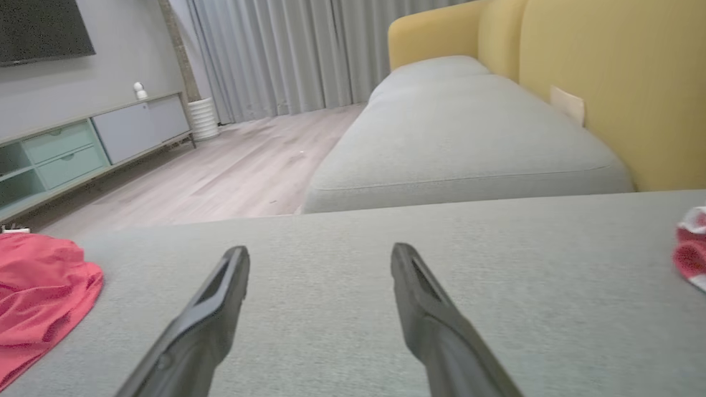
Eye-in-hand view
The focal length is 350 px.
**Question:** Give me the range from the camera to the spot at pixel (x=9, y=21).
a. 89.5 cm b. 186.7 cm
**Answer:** b. 186.7 cm

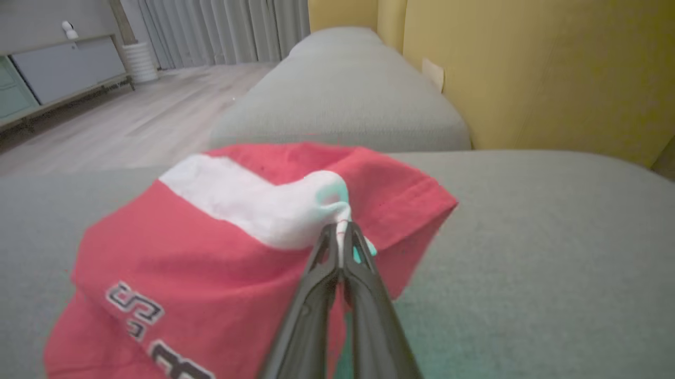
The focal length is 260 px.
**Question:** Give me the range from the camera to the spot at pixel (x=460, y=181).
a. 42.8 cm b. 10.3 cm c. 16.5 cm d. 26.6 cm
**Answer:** d. 26.6 cm

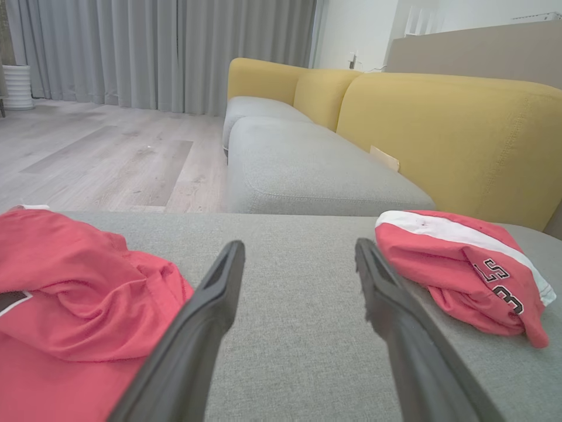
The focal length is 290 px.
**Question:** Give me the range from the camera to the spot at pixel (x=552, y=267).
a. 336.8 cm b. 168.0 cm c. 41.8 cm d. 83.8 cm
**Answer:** c. 41.8 cm

